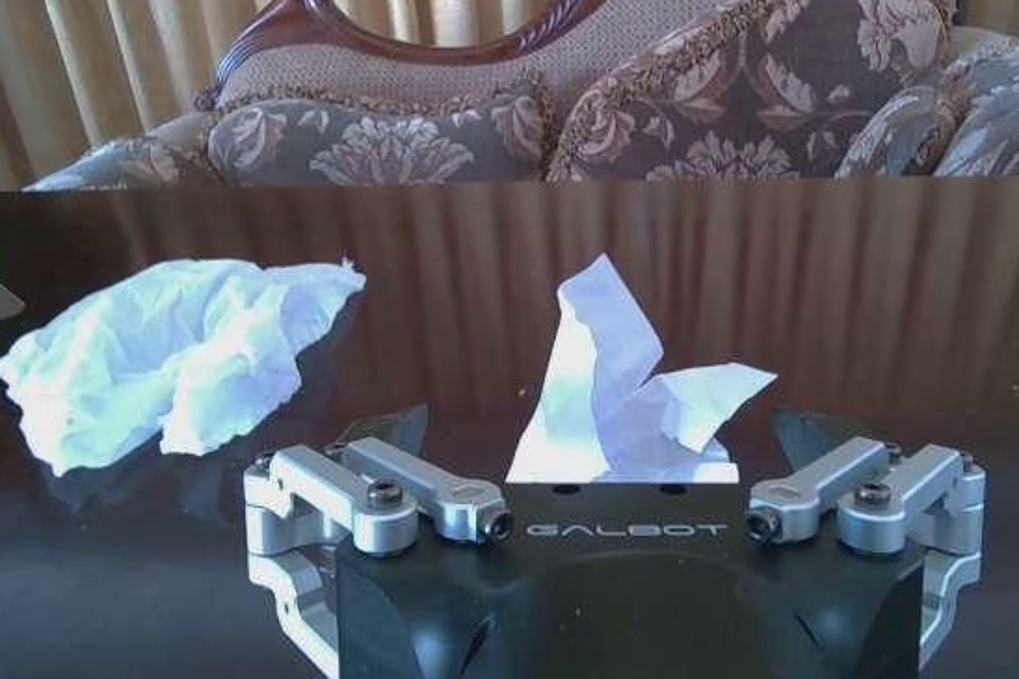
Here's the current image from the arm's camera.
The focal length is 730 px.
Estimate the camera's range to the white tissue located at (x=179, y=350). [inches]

approx. 10.5 in

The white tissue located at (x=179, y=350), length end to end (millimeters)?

approx. 145 mm

